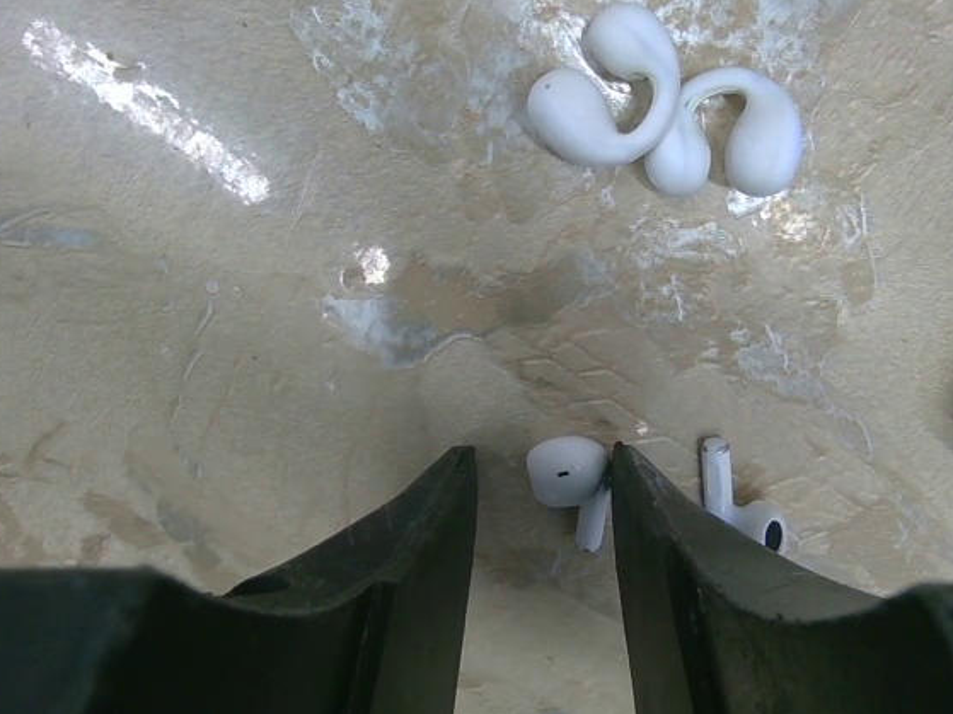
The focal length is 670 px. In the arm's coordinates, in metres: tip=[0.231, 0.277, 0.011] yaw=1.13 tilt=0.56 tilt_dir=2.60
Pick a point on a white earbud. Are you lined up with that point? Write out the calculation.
White earbud: pixel (565, 466)
Where the gripper would land: (540, 455)
Offset right in the image ≈ 0.005 m
Offset up in the image ≈ -0.002 m
Image right, in the arm's axes = (cos(yaw), sin(yaw)) = (cos(1.13), sin(1.13)) = (0.427, 0.904)
Image up, in the arm's axes = (-sin(yaw), cos(yaw)) = (-0.904, 0.427)
Move = offset right × image right + offset up × image up = 0.005 × (0.427, 0.904) + (-0.002) × (-0.904, 0.427) = (0.004, 0.004) m
Goal = tip + move = (0.231, 0.277) + (0.004, 0.004) = (0.235, 0.281) m
Length of the move = √(0.004² + 0.004²) = 0.006 m
Lined up (within 0.02 m)? 0.006 < 0.02, so yes
